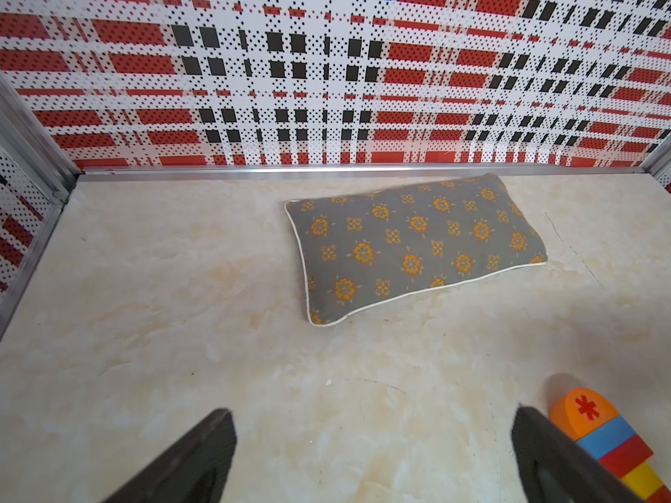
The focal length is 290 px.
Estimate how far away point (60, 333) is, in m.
0.309
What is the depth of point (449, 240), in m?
0.397
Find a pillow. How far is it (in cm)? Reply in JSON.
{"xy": [392, 243], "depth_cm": 37.0}
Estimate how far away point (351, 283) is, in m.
0.347
